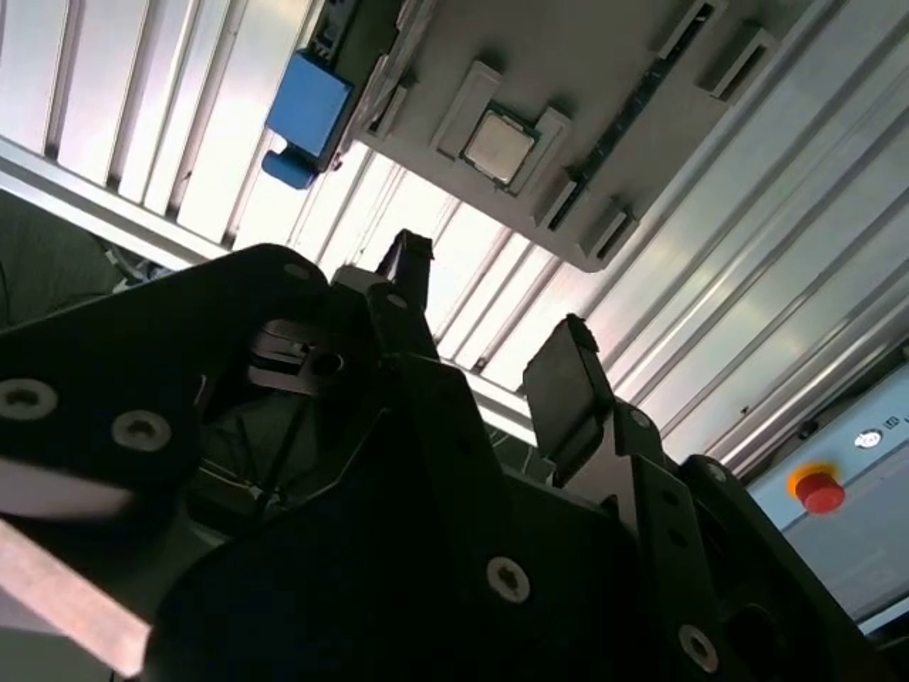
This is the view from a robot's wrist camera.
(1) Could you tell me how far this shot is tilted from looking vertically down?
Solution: ~32 degrees
